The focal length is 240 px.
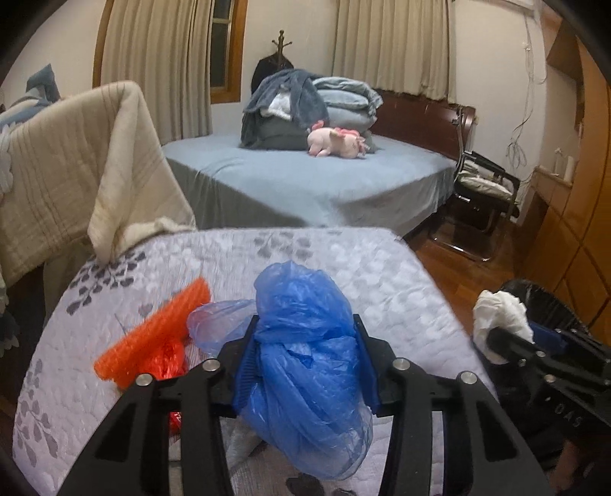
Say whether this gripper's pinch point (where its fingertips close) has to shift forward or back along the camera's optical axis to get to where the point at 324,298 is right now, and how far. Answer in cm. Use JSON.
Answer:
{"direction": "back", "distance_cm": 2.1}

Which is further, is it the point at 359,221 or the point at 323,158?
the point at 323,158

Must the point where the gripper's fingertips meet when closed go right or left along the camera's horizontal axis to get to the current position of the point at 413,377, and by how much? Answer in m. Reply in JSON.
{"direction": "right", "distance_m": 0.036}

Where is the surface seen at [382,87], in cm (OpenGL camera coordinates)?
(80.6, 182.2, -187.4)

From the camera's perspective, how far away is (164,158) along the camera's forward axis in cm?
40.1

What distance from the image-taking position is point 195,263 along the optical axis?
30.6 cm

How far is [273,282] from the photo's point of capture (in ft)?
0.380

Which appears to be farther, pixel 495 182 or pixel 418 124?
pixel 418 124

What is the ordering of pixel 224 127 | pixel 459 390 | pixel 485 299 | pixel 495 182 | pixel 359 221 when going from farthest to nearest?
pixel 224 127, pixel 495 182, pixel 359 221, pixel 485 299, pixel 459 390

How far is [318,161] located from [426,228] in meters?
1.023

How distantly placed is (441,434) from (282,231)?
0.345 metres

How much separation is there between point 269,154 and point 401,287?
0.986 meters

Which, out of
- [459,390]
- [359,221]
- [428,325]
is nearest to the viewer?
[459,390]

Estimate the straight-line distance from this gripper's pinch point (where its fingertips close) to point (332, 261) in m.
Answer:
0.203

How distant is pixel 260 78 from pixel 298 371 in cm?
293.9

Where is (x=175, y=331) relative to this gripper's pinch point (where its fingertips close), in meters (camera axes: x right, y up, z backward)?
(-0.109, -0.026, -0.038)

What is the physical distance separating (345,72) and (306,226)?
2.596 metres

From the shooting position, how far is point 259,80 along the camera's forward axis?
6.789 ft

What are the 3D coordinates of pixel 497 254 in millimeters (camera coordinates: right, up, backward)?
(1468, 41, -1348)

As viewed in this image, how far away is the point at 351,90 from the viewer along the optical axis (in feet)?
3.603

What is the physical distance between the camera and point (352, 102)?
1104 millimetres

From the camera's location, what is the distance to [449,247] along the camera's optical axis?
134.4 centimetres

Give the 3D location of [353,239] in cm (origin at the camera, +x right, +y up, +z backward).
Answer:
(7.8, 3.4, -37.4)

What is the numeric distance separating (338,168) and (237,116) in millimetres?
2110

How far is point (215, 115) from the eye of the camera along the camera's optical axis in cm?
207.0

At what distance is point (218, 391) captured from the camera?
0.064 m

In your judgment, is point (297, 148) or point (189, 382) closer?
point (189, 382)
